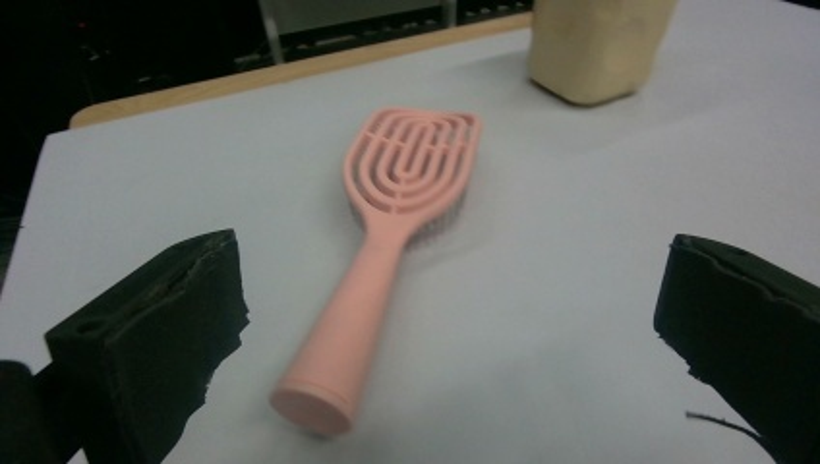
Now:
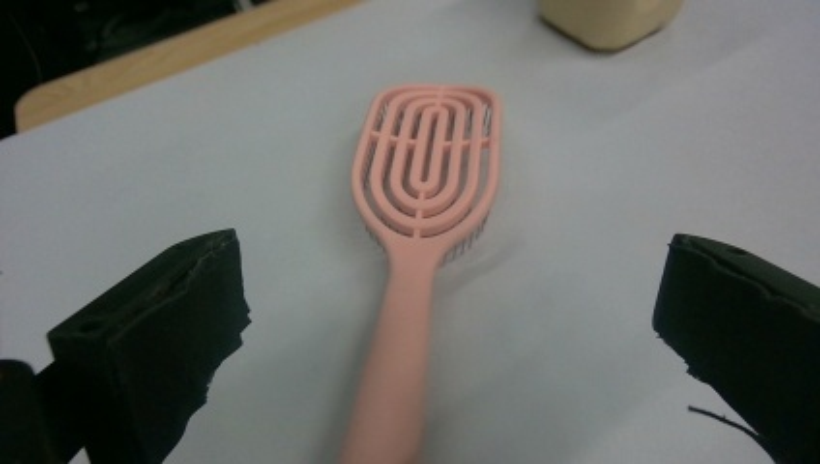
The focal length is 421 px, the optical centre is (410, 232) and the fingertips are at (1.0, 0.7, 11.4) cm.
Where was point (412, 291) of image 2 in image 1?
[380, 252]
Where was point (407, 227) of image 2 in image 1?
[386, 204]
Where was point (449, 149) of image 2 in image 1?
[432, 151]
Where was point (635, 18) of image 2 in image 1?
[606, 76]
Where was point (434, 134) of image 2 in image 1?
[421, 140]
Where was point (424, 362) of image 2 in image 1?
[381, 315]
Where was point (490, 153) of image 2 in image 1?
[467, 155]
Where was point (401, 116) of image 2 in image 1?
[394, 126]
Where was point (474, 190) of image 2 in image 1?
[449, 179]
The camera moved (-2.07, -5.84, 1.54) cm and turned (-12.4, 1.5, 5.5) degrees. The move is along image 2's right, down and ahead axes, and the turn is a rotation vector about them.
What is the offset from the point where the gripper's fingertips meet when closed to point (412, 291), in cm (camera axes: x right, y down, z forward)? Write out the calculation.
Match in image 1: (380, 252)
Lens distortion: small
Without the rotation = (380, 252) rotated by (12.4, -1.5, -5.5) degrees = (366, 164)
Shift in y = 164 - 291 = -127 px
Pixels from centre = 164 - 232 = -68 px
Depth = (focal length · move down - pixels from centre · move ahead) / shift = (421 · (-5.84) - (-68) · 1.54) / (-127) = (-2458.64 - (-104.72)) / (-127) = -2353.92 / (-127) = 18.5 cm
Right of the camera = (x - centre x) · depth / focal length = (412 - 410) · 18.5 / 421 = 0.1 cm
Down from the camera = (y - centre y) · depth / focal length = (291 - 232) · 18.5 / 421 = 2.6 cm
From the fingertips = (right, down, depth) - fingertips = (0.1, 2.6, 18.5) - (1.0, 0.7, 11.4) = (-0.9, 1.9, 7.1) cm
Between the fingers? no
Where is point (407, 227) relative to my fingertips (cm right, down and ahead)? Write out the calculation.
Match in image 1: (386, 204)
Lens distortion: small
Without the rotation = (386, 204) rotated by (12.4, -1.5, -5.5) degrees = (367, 113)
Shift in y = 113 - 227 = -114 px
Pixels from centre = 113 - 232 = -119 px
Depth = (focal length · move down - pixels from centre · move ahead) / shift = (421 · (-5.84) - (-119) · 1.54) / (-114) = (-2458.64 - (-183.26)) / (-114) = -2275.38 / (-114) = 20.0 cm
Right of the camera = (x - centre x) · depth / focal length = (407 - 410) · 20.0 / 421 = -0.1 cm
Down from the camera = (y - centre y) · depth / focal length = (227 - 232) · 20.0 / 421 = -0.2 cm
From the fingertips = (right, down, depth) - fingertips = (-0.1, -0.2, 20.0) - (1.0, 0.7, 11.4) = (-1.1, -0.9, 8.6) cm
Between the fingers? no
